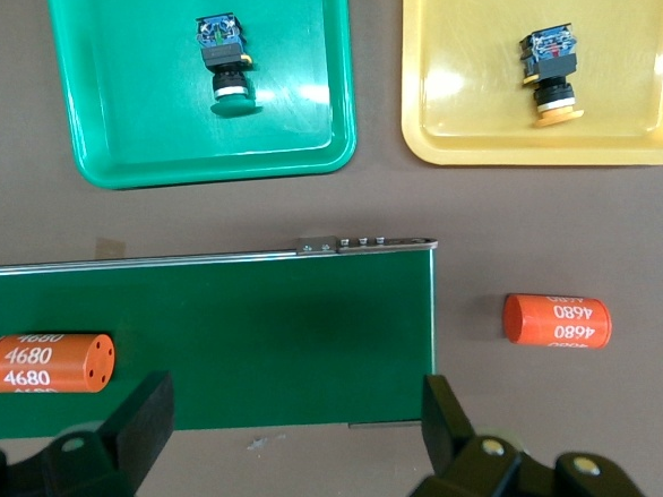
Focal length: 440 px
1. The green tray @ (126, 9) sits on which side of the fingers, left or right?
Left
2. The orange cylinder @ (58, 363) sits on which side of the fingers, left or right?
Left
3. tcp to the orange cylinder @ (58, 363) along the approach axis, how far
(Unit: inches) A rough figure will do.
7 in
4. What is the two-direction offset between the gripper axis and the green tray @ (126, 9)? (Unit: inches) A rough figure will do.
Left 7 in / up 9 in
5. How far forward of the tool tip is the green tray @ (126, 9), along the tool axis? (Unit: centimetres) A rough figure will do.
26 cm
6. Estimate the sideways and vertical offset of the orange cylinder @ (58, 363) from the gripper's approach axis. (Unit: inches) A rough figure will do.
Left 8 in / down 3 in
